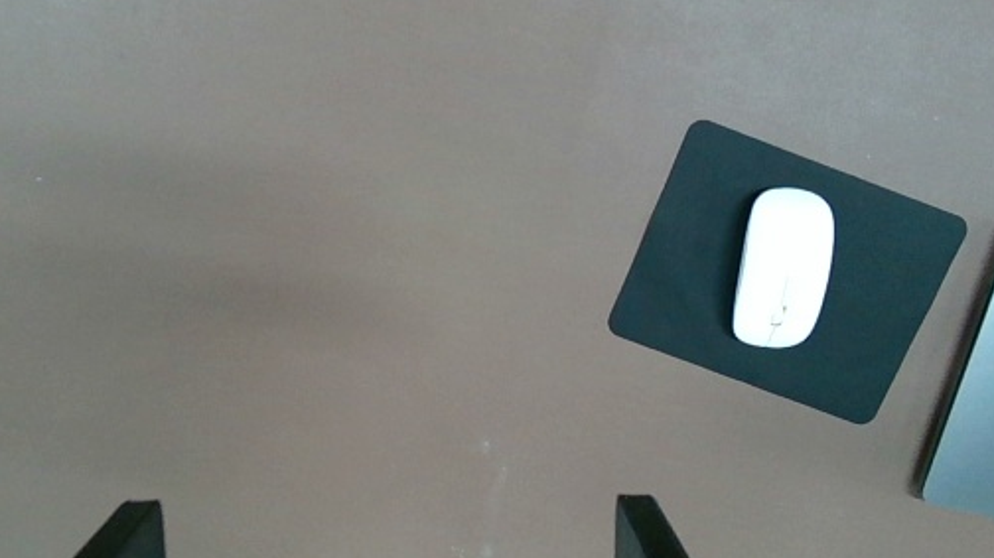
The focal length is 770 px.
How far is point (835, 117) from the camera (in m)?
0.51
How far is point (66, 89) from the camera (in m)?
0.54
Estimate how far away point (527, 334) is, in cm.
54.8
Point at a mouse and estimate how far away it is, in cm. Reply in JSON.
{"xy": [783, 265], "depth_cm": 50.7}
